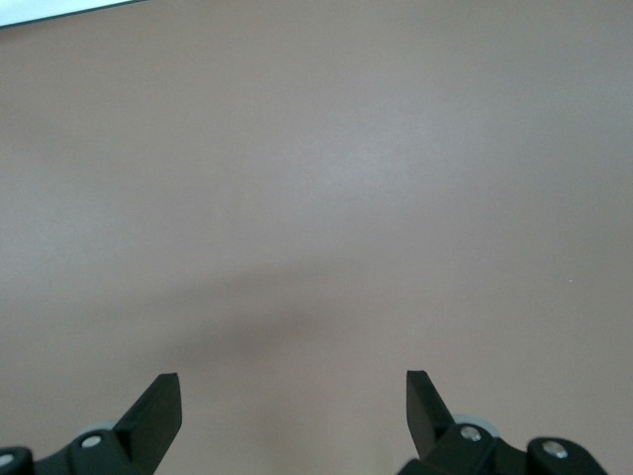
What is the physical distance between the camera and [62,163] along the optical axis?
64.1 cm

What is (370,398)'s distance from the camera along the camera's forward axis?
0.665 meters

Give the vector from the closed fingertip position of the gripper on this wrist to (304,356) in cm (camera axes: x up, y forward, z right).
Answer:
(-14.4, 49.7, -1.5)

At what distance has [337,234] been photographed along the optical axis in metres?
0.644

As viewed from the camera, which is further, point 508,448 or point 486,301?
point 486,301

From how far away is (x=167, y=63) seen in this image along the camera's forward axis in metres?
0.626

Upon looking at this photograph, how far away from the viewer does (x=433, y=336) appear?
0.654 m

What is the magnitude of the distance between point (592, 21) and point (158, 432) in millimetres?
804

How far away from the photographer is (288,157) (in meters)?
0.635

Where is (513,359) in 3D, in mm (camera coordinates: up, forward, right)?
(-208, 656, 336)

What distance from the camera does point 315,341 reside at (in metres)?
0.658

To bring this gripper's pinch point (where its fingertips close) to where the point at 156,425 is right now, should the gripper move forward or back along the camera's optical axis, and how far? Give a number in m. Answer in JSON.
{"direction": "back", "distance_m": 0.035}

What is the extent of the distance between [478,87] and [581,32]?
0.184 meters

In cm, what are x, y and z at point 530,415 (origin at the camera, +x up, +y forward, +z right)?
(-30.8, 66.2, 37.0)

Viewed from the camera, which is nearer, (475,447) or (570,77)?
(475,447)

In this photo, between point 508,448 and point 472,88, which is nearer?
point 508,448

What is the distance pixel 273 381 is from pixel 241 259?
8.65 inches

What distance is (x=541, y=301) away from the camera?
0.647m

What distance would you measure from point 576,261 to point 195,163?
0.662 m

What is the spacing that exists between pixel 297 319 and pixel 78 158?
0.458 m

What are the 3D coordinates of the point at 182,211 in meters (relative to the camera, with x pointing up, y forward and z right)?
(0.047, 0.645, -0.230)

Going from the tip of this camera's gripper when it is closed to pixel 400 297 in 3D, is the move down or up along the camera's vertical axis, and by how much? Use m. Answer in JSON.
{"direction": "down", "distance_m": 0.039}

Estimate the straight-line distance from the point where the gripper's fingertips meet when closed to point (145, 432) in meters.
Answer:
0.062

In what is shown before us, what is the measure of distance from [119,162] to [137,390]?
0.397 metres

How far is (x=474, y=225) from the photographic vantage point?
639mm
